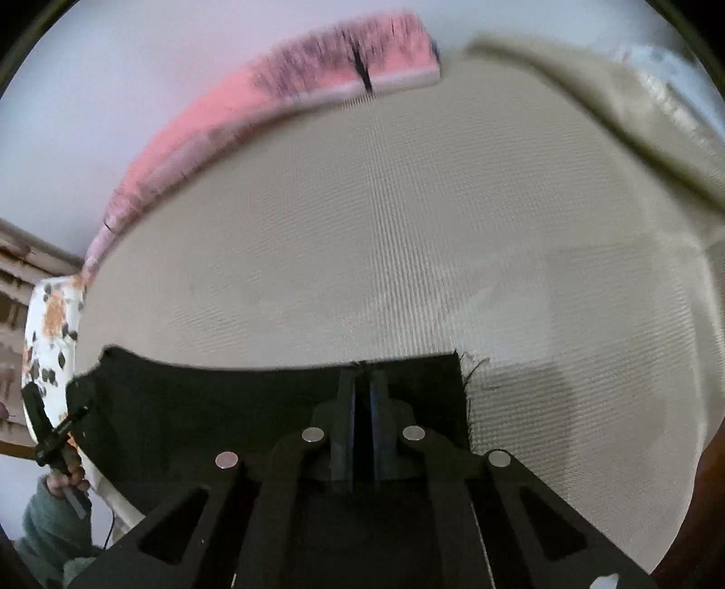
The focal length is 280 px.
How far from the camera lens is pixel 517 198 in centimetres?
16.6

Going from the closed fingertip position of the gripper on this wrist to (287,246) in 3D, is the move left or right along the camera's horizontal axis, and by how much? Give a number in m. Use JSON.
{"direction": "left", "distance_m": 0.064}

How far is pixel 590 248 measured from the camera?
137mm

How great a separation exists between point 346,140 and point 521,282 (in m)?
0.21

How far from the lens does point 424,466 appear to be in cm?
6.9

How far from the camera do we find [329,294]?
199 millimetres

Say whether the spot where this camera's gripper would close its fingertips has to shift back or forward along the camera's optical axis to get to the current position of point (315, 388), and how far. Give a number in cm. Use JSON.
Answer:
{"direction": "forward", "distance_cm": 4.4}

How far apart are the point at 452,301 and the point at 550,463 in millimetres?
120

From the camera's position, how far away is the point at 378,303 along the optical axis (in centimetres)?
18.3

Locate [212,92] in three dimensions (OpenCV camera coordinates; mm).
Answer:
(-205, -295, 257)

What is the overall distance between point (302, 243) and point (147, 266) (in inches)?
12.10

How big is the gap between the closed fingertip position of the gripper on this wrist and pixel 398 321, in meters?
0.06

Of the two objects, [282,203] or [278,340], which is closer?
[278,340]

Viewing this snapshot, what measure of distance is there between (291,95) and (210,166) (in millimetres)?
175

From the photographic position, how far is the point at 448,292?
0.550ft

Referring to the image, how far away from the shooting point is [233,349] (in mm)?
220

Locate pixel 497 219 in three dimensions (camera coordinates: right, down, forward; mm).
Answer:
(92, -60, 168)

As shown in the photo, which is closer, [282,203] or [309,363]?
[309,363]

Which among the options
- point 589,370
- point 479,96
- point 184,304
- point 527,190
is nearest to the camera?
point 589,370

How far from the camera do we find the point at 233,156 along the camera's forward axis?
31.9 cm

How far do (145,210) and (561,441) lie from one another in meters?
0.67

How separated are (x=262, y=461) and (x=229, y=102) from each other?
37.9 centimetres

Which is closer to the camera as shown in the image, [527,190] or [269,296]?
[527,190]

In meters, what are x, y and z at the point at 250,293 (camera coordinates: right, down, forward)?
(-0.097, -0.012, 0.229)

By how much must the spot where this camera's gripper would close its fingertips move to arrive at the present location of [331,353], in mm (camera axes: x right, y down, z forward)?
(-21, -5, 56)

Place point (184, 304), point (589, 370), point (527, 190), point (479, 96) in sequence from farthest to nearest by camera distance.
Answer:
point (184, 304)
point (479, 96)
point (527, 190)
point (589, 370)

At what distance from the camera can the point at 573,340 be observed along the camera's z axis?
0.428ft
